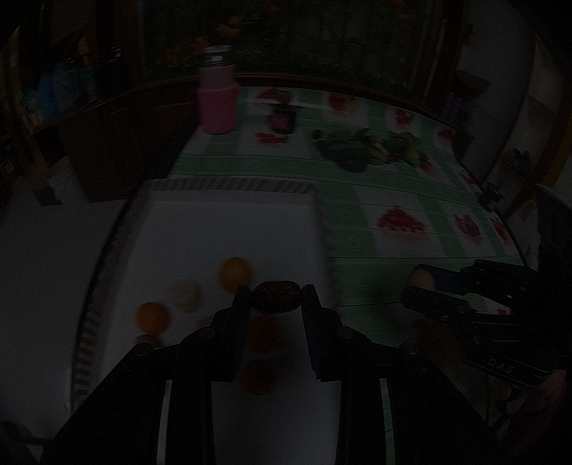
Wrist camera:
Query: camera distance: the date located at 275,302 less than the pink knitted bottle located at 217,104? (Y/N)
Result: Y.
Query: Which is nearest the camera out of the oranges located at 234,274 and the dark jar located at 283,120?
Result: oranges
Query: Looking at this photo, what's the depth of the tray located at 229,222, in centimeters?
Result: 26.3
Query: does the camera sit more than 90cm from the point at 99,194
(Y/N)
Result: Y.
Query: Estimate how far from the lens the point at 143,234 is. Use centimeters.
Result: 23.9
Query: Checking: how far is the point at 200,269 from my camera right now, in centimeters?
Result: 21.9
